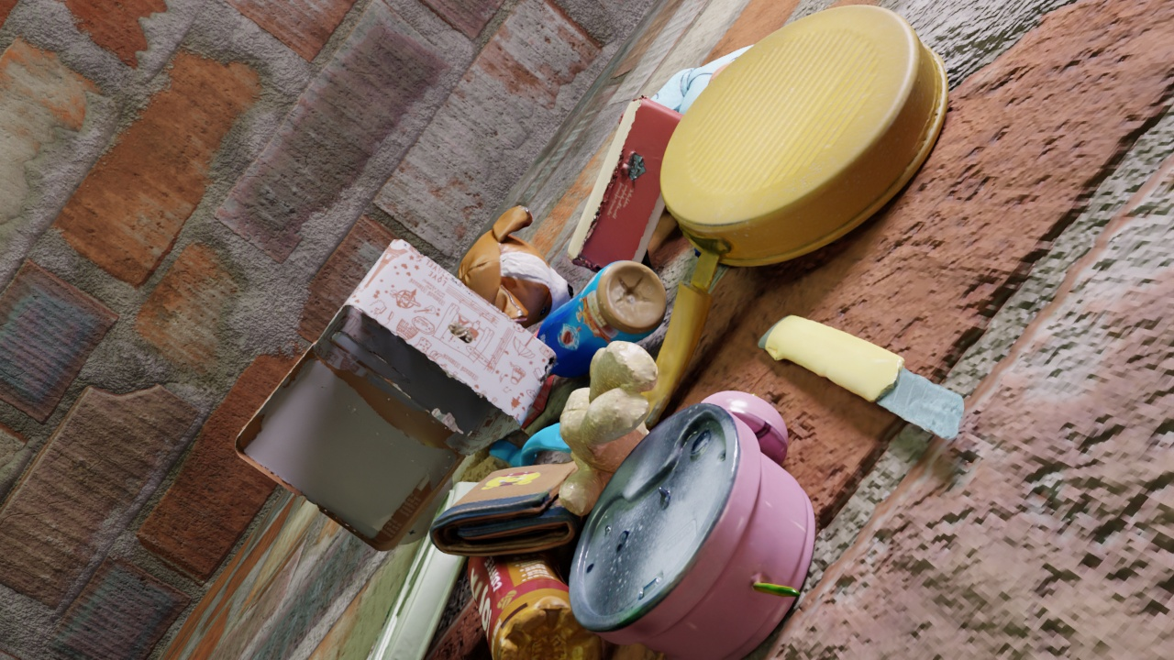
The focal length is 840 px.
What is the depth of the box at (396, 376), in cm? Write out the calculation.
Edges: (485, 299), (319, 510)
Physical size ≈ 24.0 cm
Apparent size = √((485 − 319)² + (510 − 299)²) = 268 px
Distance from the camera = focal length × physical size ÷ apparent size = 840 × 24.0 ÷ 268 = 75.2 cm
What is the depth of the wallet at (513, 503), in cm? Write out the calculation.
Edges: (429, 531), (580, 519)
Physical size ≈ 9.9 cm
Apparent size = √((580 − 429)² + (531 − 519)²) = 151 px
Distance from the camera = focal length × physical size ÷ apparent size = 840 × 9.9 ÷ 151 = 55.1 cm
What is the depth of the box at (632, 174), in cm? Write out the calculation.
Edges: (665, 106), (597, 271)
Physical size ≈ 17.1 cm
Apparent size = √((665 − 597)² + (271 − 106)²) = 178 px
Distance from the camera = focal length × physical size ÷ apparent size = 840 × 17.1 ÷ 178 = 80.7 cm
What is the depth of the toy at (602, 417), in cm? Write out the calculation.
Edges: (650, 355), (559, 502)
Physical size ≈ 10.0 cm
Apparent size = √((650 − 559)² + (502 − 355)²) = 173 px
Distance from the camera = focal length × physical size ÷ apparent size = 840 × 10.0 ÷ 173 = 48.6 cm
